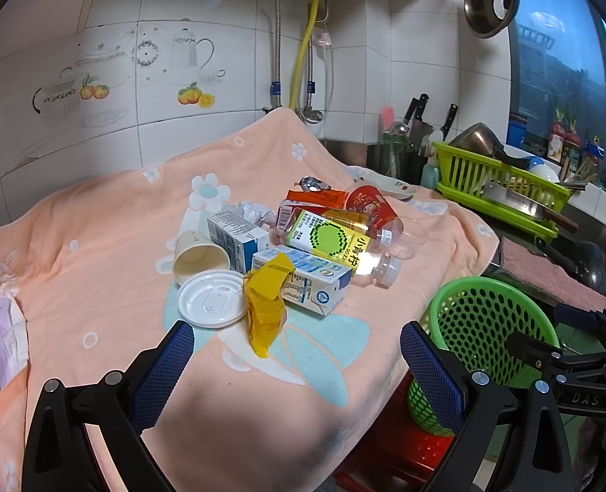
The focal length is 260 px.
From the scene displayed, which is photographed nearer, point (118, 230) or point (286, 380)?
point (286, 380)

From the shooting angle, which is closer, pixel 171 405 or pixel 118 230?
pixel 171 405

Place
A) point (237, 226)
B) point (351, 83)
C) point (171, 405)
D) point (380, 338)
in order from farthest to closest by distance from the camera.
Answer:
point (351, 83) > point (237, 226) > point (380, 338) > point (171, 405)

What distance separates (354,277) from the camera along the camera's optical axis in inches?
13.47

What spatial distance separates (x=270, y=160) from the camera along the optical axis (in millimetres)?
611

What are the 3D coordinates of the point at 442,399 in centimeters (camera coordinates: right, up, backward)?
(4.8, -5.2, -6.7)

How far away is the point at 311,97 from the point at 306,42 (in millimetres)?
186

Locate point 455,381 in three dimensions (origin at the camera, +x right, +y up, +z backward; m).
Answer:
(0.050, -0.044, -0.064)

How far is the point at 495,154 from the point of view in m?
0.481

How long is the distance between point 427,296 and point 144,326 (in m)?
0.375

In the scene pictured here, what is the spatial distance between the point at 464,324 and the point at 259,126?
2.196ft

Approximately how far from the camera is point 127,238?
41.9cm

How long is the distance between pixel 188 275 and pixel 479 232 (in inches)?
21.82

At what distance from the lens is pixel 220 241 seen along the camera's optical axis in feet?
1.157

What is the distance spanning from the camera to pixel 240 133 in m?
0.591

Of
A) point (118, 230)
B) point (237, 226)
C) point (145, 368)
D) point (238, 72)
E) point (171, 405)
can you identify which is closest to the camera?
point (145, 368)

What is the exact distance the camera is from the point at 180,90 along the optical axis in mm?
443

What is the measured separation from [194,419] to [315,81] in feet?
2.967

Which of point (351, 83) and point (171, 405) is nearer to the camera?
point (171, 405)

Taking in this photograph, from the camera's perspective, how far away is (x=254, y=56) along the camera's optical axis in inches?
21.30

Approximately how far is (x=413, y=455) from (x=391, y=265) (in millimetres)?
384

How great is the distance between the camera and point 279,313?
228mm

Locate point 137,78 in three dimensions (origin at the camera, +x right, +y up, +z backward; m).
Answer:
(-0.331, 0.343, -0.357)
